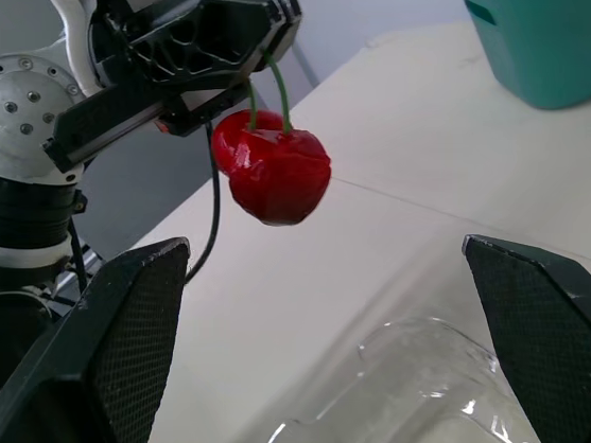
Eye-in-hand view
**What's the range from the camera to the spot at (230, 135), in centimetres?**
13.6 cm

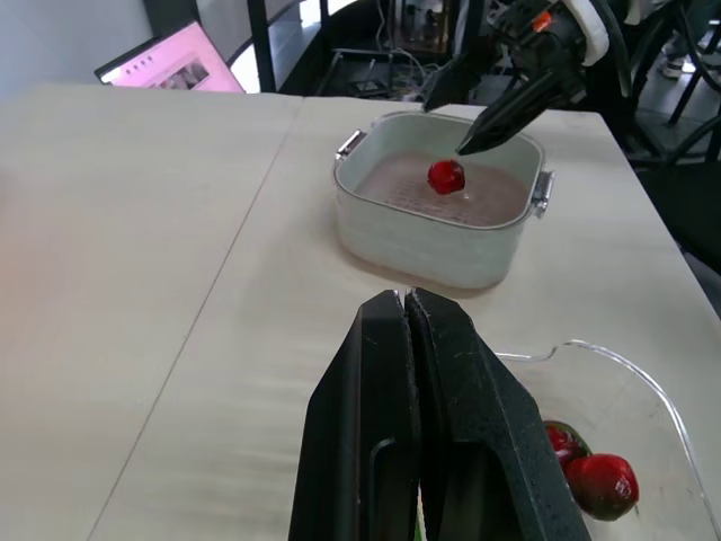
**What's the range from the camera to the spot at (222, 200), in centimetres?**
42.9 cm

